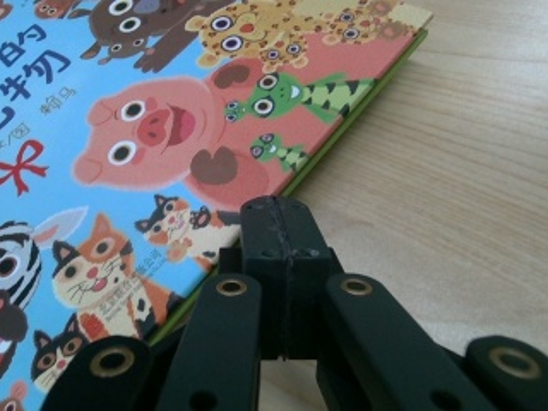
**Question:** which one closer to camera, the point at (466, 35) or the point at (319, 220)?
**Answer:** the point at (319, 220)

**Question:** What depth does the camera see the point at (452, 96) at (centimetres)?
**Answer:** 14.1cm

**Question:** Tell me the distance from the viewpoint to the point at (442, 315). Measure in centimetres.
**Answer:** 10.6cm

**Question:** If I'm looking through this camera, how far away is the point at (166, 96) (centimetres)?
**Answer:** 13.0cm

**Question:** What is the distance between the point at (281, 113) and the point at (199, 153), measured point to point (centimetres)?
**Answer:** 3.0cm

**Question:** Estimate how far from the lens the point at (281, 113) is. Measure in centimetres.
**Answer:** 12.1cm

